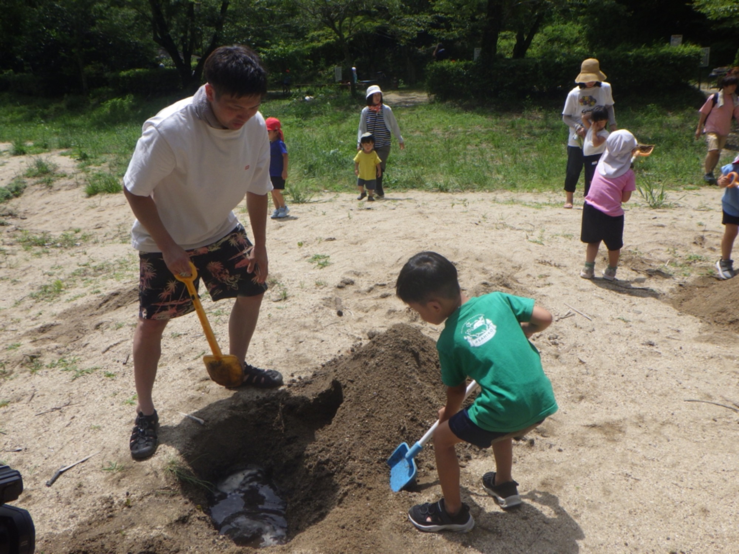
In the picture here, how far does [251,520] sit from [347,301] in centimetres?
201

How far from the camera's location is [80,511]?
8.32 feet

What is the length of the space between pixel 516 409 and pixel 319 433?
1.34m

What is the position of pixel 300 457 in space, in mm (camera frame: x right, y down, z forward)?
(-352, 920, 2918)

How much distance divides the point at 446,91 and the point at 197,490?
53.9 feet

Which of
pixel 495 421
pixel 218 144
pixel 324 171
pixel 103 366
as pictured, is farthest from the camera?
pixel 324 171

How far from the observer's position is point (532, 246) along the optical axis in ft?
17.7

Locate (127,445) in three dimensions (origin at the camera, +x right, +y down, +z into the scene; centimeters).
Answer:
(-124, 86, 293)

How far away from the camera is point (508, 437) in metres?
2.19

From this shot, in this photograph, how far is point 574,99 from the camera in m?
6.48

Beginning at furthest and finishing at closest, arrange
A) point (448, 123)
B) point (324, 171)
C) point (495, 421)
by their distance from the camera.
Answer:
point (448, 123), point (324, 171), point (495, 421)

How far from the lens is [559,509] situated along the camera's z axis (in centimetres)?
248

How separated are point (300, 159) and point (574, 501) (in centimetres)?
842

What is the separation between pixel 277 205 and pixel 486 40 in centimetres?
1291

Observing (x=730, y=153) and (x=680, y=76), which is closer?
(x=730, y=153)

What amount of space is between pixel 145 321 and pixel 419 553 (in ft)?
5.25

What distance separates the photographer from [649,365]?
3588mm

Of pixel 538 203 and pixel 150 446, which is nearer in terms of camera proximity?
pixel 150 446

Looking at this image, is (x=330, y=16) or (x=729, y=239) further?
(x=330, y=16)

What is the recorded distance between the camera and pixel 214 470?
2.93 metres

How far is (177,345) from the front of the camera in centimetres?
390

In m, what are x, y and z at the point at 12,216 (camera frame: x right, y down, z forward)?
(-4.84, -0.81, 7.77)

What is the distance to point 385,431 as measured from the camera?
2.89 m
